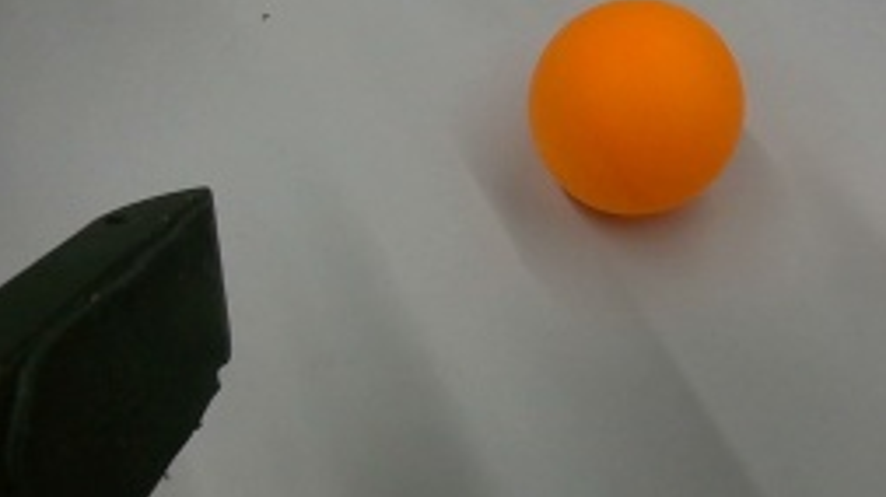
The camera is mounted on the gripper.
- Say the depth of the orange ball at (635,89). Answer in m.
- Roughly 0.126 metres.
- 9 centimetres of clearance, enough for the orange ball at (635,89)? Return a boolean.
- True
